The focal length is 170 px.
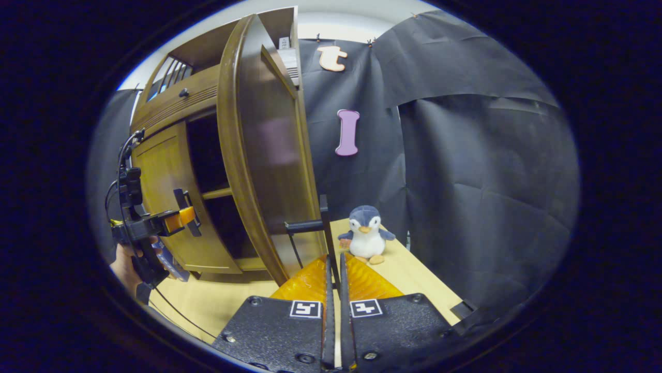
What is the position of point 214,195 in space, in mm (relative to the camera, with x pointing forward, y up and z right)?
(354, -13, -307)

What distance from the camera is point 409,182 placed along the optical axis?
35.94 inches

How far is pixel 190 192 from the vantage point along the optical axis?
11.81 inches

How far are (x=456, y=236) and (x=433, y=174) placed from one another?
0.34 metres

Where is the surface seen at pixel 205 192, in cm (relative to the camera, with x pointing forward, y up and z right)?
(35.8, -0.6, -34.7)

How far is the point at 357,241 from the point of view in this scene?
53.7 cm

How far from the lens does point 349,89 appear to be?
2.754ft

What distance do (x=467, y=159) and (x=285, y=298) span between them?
69.7 cm

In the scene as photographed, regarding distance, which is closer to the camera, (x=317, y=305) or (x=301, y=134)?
(x=317, y=305)

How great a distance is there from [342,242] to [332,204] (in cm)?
51.8

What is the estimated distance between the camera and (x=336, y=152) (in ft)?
3.17

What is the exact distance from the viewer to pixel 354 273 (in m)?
0.10

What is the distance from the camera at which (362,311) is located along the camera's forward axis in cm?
5.5

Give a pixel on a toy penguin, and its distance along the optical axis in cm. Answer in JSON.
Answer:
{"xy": [366, 234], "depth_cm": 50.6}

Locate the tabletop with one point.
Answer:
[222, 300]

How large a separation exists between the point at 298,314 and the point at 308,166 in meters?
0.33

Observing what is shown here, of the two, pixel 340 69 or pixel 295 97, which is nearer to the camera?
pixel 295 97

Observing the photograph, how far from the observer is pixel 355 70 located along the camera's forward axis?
795mm

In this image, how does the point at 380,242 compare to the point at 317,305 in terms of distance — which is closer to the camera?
the point at 317,305
